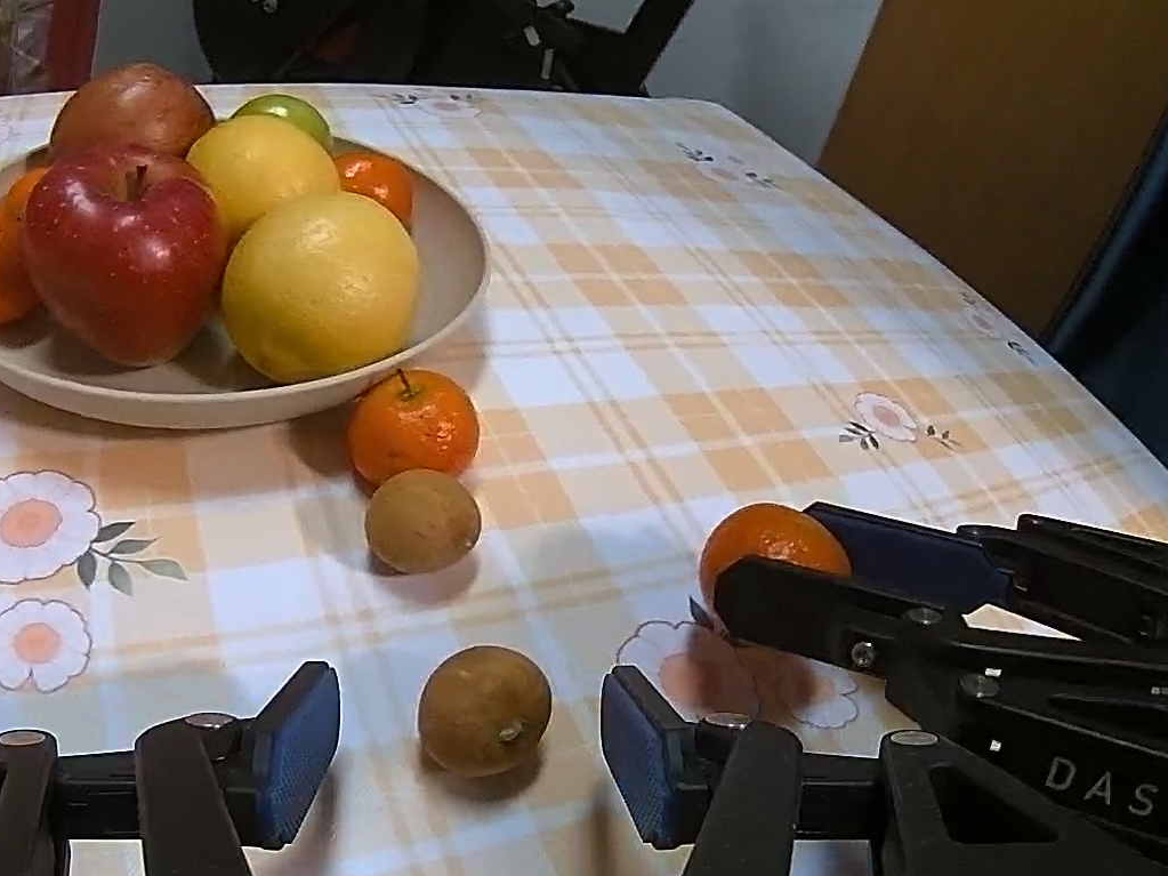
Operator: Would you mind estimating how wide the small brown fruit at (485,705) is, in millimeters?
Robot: 27
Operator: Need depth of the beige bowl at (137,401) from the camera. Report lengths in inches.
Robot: 8.0
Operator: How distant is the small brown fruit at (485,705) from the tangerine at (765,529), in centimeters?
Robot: 7.4
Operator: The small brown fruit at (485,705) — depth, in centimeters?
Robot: 16.5
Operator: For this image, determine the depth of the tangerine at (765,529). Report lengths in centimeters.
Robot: 18.4
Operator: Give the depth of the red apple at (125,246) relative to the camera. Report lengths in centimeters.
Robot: 20.8
